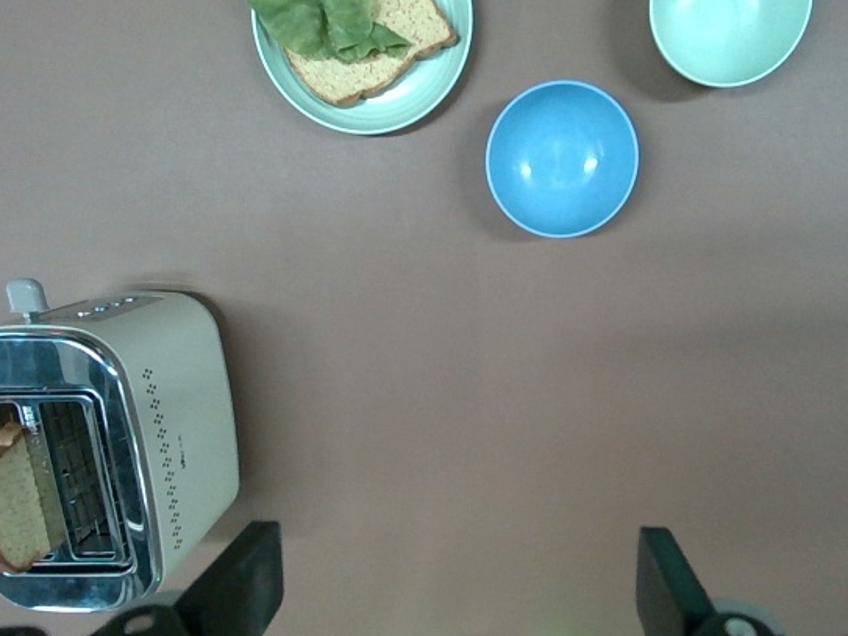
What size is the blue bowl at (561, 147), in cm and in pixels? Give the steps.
Actual span ≈ 13.4 cm
Edge pixels: (562, 82), (562, 236)
Span in pixels = 236 - 82 = 154 px
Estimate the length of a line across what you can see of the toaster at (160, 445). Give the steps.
Actual span ≈ 17.6 cm
Edge pixels: (36, 445), (235, 445)
Span in pixels = 235 - 36 = 199 px
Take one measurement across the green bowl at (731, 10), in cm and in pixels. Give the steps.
Actual span ≈ 13.1 cm
Edge pixels: (650, 17), (808, 17)
Span in pixels = 808 - 650 = 158 px
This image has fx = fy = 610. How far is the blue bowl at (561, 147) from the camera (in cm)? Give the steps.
Distance from the camera = focal length * actual span / span in pixels = 610 * 13.4 / 154 = 53.1 cm
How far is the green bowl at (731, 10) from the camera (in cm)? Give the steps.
Distance from the camera = focal length * actual span / span in pixels = 610 * 13.1 / 158 = 50.6 cm
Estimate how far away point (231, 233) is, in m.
0.609
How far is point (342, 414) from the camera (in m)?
0.654
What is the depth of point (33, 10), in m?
0.562
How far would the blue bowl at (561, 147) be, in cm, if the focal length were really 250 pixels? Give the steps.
Distance from the camera = focal length * actual span / span in pixels = 250 * 13.4 / 154 = 21.8 cm
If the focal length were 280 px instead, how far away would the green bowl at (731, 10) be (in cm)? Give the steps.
Distance from the camera = focal length * actual span / span in pixels = 280 * 13.1 / 158 = 23.2 cm
